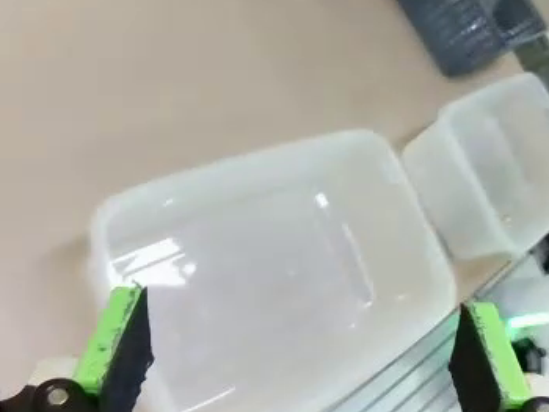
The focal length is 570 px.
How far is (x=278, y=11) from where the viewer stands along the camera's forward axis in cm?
71.3

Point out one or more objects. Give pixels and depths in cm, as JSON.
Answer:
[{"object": "dark lattice basket", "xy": [446, 0], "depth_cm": 81.3}]

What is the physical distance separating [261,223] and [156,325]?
0.159m

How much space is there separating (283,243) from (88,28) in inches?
11.95

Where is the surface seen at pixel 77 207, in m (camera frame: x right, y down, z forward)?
(-0.175, 0.003, 0.486)

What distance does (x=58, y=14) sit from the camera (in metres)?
0.538

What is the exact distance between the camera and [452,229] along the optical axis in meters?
0.710

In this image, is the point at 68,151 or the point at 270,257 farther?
the point at 270,257

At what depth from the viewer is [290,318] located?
56.4cm

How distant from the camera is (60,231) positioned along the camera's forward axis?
1.540ft

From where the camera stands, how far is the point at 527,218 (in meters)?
0.857

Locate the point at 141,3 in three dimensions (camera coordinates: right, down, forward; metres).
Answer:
(-0.149, -0.226, 0.599)

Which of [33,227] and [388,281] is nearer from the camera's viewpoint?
[33,227]

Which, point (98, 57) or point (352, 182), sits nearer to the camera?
point (98, 57)

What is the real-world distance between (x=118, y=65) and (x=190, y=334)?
0.279m

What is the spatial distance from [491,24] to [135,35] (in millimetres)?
527

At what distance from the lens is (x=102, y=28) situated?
1.839ft

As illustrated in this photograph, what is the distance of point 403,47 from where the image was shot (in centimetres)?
83.4
